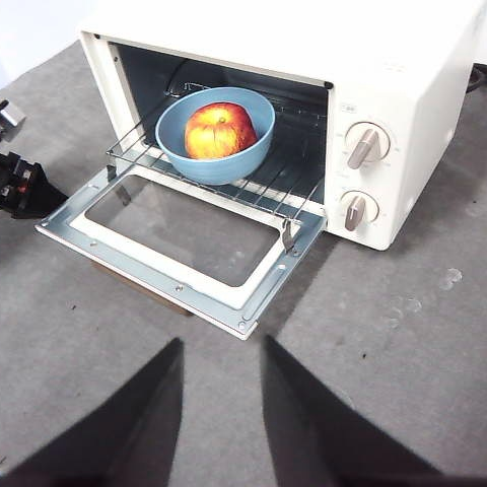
the blue bowl at (209, 161) ahead of fingertips along the gripper's pointing direction (meters) = 0.316
left or right from the jaws to the blue bowl at (209, 161) = left
Hand cam up/down from the tool axis for the red apple at (220, 130) = up
